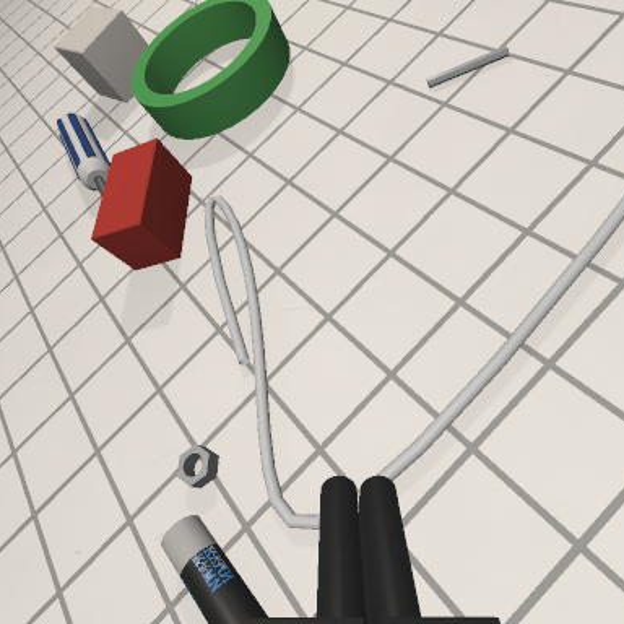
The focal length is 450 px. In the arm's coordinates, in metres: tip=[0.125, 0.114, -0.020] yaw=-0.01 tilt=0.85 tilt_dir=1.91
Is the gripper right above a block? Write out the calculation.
Block: pixel (143, 207)
Where the gripper would land, going straight down: (392, 513)
Gap right in the image ≈ -0.101 m
Gap up in the image ≈ 0.128 m
Image right, in the arm's axes = (cos(yaw), sin(yaw)) = (cos(-0.01), sin(-0.01)) = (1.000, -0.010)
Image up, in the arm's axes = (-sin(yaw), cos(yaw)) = (0.010, 1.000)
Move = gap right * image right + gap up * image up = -0.101 * (1.000, -0.010) + 0.128 * (0.010, 1.000) = (-0.100, 0.129) m
New position = tip + move = (0.125, 0.114) + (-0.100, 0.129) = (0.025, 0.243) m
Distance to move = sqrt((-0.100)^2 + 0.129^2) = 0.163 m
Lined up (within 0.02 m)? 0.163 >= 0.02, so no
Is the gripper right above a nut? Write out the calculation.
Nut: pixel (190, 463)
Where the gripper would land, going straight down: (392, 513)
Gap right in the image ≈ -0.075 m
Gap up in the image ≈ 0.018 m
Image right, in the arm's axes = (cos(yaw), sin(yaw)) = (cos(-0.01), sin(-0.01)) = (1.000, -0.010)
Image up, in the arm's axes = (-sin(yaw), cos(yaw)) = (0.010, 1.000)
Move = gap right * image right + gap up * image up = -0.075 * (1.000, -0.010) + 0.018 * (0.010, 1.000) = (-0.075, 0.019) m
New position = tip + move = (0.125, 0.114) + (-0.075, 0.019) = (0.050, 0.133) m
Distance to move = sqrt((-0.075)^2 + 0.019^2) = 0.077 m
Lined up (within 0.02 m)? 0.077 >= 0.02, so no
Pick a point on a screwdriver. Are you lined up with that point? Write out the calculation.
Screwdriver: pixel (83, 151)
Where the gripper would land, going straight down: (392, 513)
Gap right in the image ≈ -0.171 m
Gap up in the image ≈ 0.198 m
Image right, in the arm's axes = (cos(yaw), sin(yaw)) = (cos(-0.01), sin(-0.01)) = (1.000, -0.010)
Image up, in the arm's axes = (-sin(yaw), cos(yaw)) = (0.010, 1.000)
Move = gap right * image right + gap up * image up = -0.171 * (1.000, -0.010) + 0.198 * (0.010, 1.000) = (-0.169, 0.200) m
New position = tip + move = (0.125, 0.114) + (-0.169, 0.200) = (-0.044, 0.314) m
Distance to move = sqrt((-0.169)^2 + 0.200^2) = 0.262 m
Lined up (within 0.02 m)? 0.262 >= 0.02, so no
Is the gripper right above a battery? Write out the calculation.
Battery: pixel (208, 574)
Where the gripper would land, going straight down: (392, 513)
Gap right in the image ≈ -0.055 m
Gap up in the image ≈ -0.017 m
Image right, in the arm's axes = (cos(yaw), sin(yaw)) = (cos(-0.01), sin(-0.01)) = (1.000, -0.010)
Image up, in the arm's axes = (-sin(yaw), cos(yaw)) = (0.010, 1.000)
Move = gap right * image right + gap up * image up = -0.055 * (1.000, -0.010) + (-0.017) * (0.010, 1.000) = (-0.055, -0.016) m
New position = tip + move = (0.125, 0.114) + (-0.055, -0.016) = (0.070, 0.098) m
Distance to move = sqrt((-0.055)^2 + (-0.016)^2) = 0.057 m
Lined up (within 0.02 m)? 0.057 >= 0.02, so no
